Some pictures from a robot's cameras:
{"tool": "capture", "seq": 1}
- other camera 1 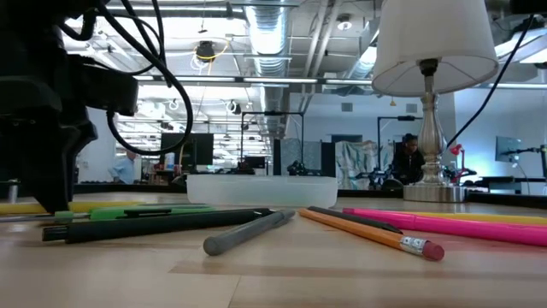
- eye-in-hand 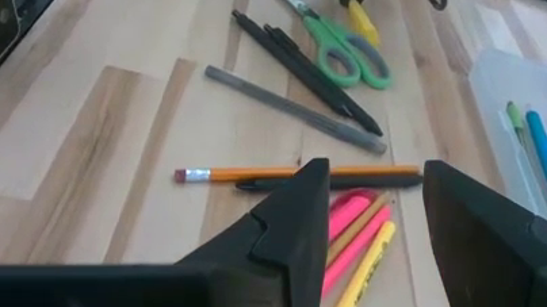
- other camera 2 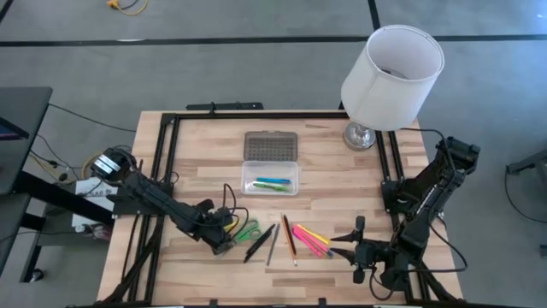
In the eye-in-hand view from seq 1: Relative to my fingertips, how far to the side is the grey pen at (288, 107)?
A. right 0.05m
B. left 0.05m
B.
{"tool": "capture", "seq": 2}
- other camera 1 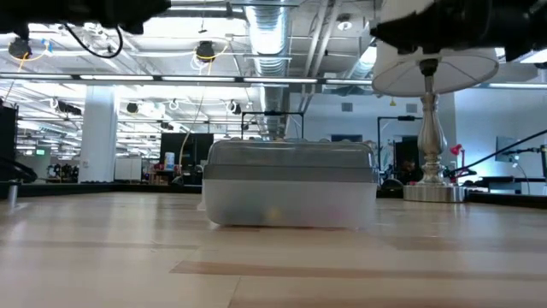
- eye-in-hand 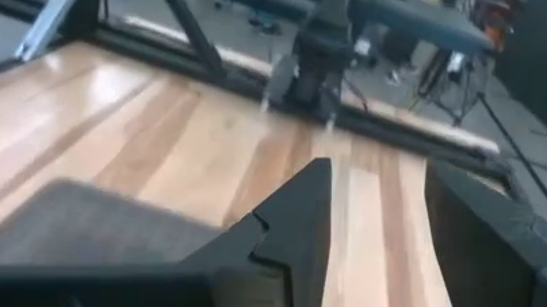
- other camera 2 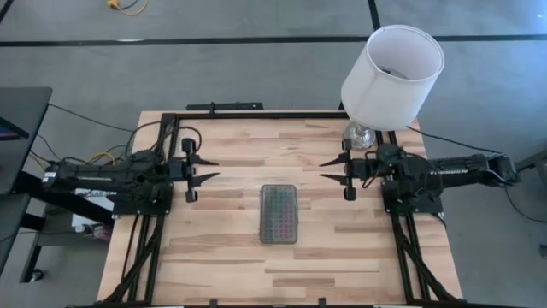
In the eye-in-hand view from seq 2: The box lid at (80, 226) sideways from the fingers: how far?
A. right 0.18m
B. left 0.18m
B.
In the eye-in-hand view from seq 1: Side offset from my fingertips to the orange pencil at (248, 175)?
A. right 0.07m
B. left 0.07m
B.
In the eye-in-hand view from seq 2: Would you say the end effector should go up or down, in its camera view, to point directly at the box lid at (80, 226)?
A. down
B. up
A.
